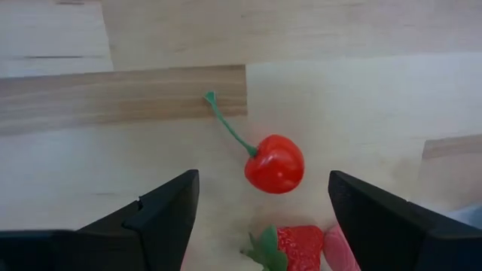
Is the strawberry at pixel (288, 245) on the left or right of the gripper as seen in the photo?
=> right
